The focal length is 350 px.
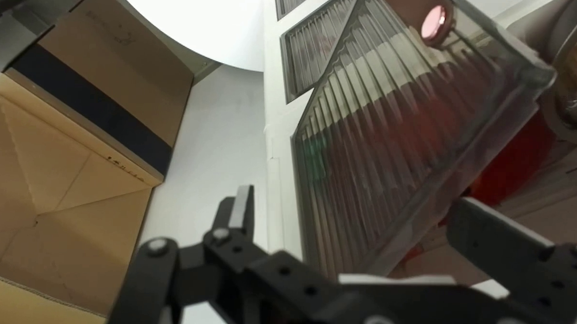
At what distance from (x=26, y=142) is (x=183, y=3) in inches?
24.77

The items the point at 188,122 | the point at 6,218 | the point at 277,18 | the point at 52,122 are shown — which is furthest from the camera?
the point at 188,122

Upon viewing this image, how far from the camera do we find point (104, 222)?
105.0cm

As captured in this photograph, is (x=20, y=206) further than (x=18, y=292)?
Yes

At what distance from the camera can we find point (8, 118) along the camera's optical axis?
3.303ft

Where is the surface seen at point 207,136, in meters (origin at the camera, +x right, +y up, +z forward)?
(-0.295, 0.092, 1.284)

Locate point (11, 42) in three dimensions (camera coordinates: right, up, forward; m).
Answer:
(-1.247, 0.542, 1.578)

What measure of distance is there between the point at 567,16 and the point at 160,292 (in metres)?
0.370

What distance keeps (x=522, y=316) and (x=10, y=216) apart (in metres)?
1.089

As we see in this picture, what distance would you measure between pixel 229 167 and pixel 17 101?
65.6cm

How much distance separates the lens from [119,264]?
3.312 feet

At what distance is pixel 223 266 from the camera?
10.5cm

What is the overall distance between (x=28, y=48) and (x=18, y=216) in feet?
1.822

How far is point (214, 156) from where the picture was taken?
1.154 m

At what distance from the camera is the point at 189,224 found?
1.001 metres

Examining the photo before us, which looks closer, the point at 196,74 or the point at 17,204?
the point at 17,204

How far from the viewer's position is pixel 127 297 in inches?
3.44

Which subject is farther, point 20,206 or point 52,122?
point 52,122

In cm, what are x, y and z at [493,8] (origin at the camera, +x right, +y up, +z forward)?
(18.7, 14.0, 32.5)

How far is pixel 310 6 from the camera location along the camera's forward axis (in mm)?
574

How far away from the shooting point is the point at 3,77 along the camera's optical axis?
0.989 metres

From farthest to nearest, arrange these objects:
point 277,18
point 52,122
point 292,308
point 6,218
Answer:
point 52,122 → point 6,218 → point 277,18 → point 292,308

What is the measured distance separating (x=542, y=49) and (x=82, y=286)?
104.2 centimetres
